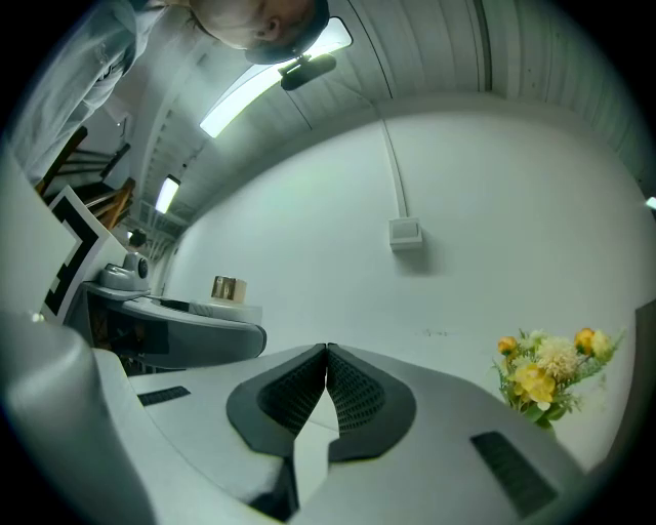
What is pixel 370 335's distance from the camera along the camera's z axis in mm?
387

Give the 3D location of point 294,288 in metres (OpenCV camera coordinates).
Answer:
(-0.126, 0.094, 0.568)

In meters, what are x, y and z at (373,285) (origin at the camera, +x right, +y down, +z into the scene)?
(0.130, 0.064, 0.434)

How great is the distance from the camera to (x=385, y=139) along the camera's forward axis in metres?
0.641

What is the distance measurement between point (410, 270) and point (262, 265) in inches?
24.48

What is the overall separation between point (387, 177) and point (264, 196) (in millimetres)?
806

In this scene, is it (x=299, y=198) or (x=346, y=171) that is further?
(x=299, y=198)

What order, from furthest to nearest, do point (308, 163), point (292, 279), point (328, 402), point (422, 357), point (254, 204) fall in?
point (254, 204) > point (308, 163) > point (292, 279) > point (328, 402) > point (422, 357)

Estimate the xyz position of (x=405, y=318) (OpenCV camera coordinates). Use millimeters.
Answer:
(198, 141, 363)

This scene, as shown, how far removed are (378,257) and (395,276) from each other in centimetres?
7.6

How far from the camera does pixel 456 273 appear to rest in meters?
0.338

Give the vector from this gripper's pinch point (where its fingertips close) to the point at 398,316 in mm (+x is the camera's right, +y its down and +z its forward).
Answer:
(189, 85, 267)

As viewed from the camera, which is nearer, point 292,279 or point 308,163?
point 292,279

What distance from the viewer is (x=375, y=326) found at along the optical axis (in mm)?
390

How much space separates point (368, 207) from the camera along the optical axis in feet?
1.775

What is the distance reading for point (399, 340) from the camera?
0.350 meters

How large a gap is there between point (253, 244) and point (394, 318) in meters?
0.776

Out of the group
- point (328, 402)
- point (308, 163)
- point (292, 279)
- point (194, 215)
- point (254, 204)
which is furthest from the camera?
point (194, 215)

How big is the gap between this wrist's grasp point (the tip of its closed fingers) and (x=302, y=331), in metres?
0.424

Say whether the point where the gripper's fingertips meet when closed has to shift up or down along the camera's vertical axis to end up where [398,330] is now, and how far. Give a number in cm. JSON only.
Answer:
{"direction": "down", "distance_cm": 12.0}

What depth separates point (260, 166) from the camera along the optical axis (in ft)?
4.251

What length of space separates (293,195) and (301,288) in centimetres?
53.7

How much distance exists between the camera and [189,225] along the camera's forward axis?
2.284 metres

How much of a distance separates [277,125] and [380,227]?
4.805 ft

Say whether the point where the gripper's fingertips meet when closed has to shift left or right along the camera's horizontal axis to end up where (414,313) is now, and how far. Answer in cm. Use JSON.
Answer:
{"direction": "right", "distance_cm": 22.8}

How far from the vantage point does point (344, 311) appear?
44.7 cm

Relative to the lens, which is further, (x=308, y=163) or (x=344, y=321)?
(x=308, y=163)
